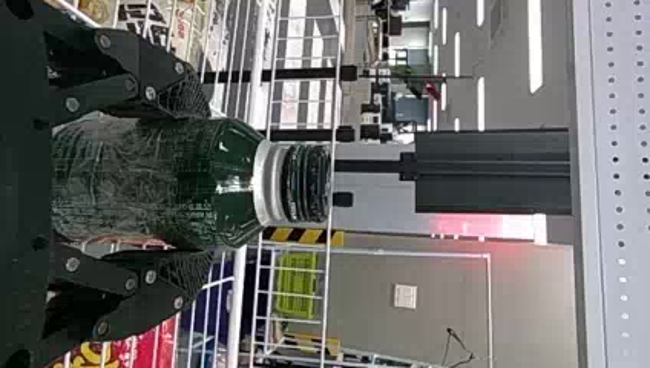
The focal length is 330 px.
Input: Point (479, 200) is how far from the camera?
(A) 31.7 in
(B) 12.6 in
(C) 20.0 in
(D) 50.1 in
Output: D
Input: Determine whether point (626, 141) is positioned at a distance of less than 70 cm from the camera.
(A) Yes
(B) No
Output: A
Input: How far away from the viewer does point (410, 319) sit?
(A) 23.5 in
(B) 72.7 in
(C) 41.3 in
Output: B
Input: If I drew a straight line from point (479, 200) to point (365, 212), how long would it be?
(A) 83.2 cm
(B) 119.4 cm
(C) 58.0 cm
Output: A
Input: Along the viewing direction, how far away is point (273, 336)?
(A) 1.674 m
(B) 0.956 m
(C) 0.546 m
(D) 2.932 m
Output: A
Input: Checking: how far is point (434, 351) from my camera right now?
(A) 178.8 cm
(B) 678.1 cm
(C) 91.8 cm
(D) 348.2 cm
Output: A
